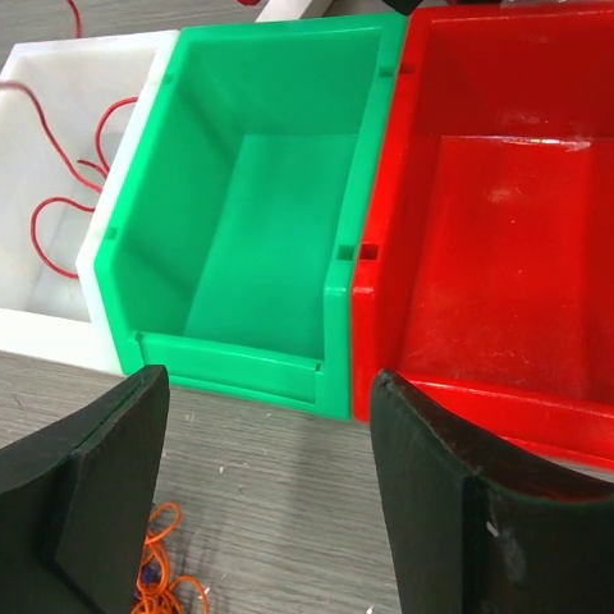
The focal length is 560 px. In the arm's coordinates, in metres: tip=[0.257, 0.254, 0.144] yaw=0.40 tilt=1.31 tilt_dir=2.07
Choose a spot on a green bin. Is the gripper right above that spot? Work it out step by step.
Green bin: pixel (252, 230)
Spot straight below the gripper: (361, 459)
Error right in the picture ~ -0.054 m
Error up in the picture ~ 0.132 m
Picture right, in the arm's axes = (cos(yaw), sin(yaw)) = (cos(0.40), sin(0.40)) = (0.921, 0.389)
Picture up, in the arm's axes = (-sin(yaw), cos(yaw)) = (-0.389, 0.921)
Move = error right * picture right + error up * picture up = -0.054 * (0.921, 0.389) + 0.132 * (-0.389, 0.921) = (-0.101, 0.101) m
Target = tip + move = (0.257, 0.254) + (-0.101, 0.101) = (0.156, 0.355) m
Distance to move = sqrt((-0.101)**2 + 0.101**2) = 0.143 m
Lined up (within 0.02 m)? 0.143 >= 0.02, so no
